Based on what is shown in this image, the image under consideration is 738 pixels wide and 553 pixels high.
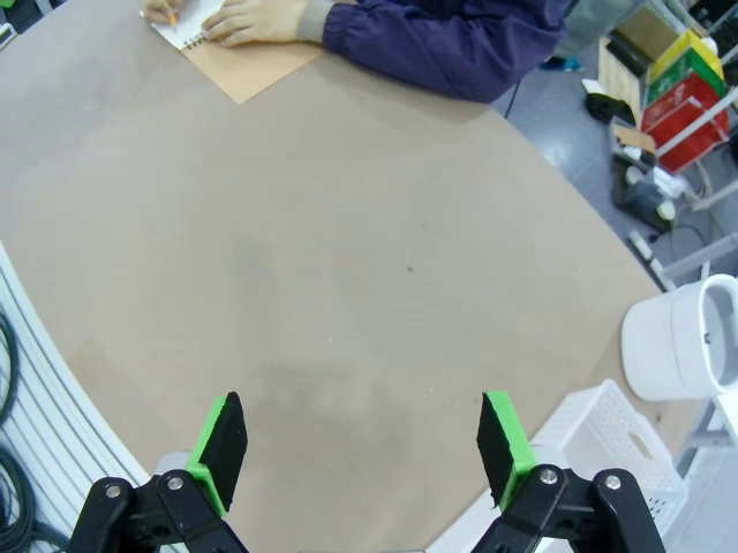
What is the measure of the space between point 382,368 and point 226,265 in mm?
188

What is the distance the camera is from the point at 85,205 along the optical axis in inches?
15.67

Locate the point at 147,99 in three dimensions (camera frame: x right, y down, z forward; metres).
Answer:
(-0.281, -0.237, 0.441)

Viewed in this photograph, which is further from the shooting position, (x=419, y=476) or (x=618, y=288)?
(x=618, y=288)

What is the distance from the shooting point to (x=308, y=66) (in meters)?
0.487

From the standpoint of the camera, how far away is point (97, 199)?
0.402m

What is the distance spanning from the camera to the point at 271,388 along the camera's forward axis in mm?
387

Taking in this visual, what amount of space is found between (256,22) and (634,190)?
1743 mm

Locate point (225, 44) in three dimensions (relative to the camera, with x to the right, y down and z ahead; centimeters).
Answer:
(-19.0, -32.0, 46.6)

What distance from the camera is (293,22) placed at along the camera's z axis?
1.501 ft

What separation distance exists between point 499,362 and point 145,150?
18.42 inches

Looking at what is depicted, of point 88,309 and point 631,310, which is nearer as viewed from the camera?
point 88,309

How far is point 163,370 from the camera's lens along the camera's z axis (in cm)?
37.3

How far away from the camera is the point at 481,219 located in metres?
0.467

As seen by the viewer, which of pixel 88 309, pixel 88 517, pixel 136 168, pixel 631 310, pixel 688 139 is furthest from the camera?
pixel 688 139

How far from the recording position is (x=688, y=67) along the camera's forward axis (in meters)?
1.370

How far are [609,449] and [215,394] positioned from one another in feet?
1.472

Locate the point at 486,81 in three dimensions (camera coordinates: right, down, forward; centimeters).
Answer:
(14.4, -25.3, 46.1)

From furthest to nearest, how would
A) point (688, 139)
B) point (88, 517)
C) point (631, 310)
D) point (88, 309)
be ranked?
point (688, 139)
point (631, 310)
point (88, 309)
point (88, 517)

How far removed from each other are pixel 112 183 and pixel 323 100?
27.1 cm

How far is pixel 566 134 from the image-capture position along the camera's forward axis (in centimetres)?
169.0

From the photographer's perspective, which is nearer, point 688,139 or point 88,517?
point 88,517

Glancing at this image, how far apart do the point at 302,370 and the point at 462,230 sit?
231 mm
